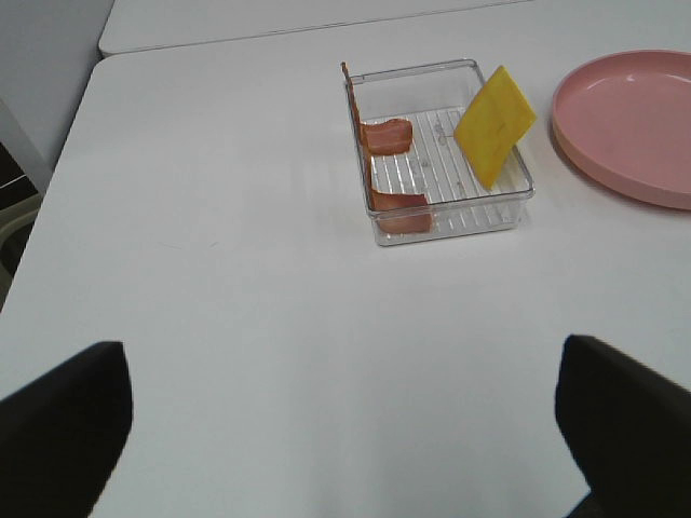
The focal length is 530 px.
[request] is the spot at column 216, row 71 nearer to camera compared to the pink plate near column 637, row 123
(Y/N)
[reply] N
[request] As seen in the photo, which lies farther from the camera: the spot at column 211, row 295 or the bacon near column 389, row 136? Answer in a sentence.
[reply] My answer is the bacon near column 389, row 136.
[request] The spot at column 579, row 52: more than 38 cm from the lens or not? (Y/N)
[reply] Y
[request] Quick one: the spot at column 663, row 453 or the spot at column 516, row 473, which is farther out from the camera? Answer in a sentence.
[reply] It's the spot at column 516, row 473.
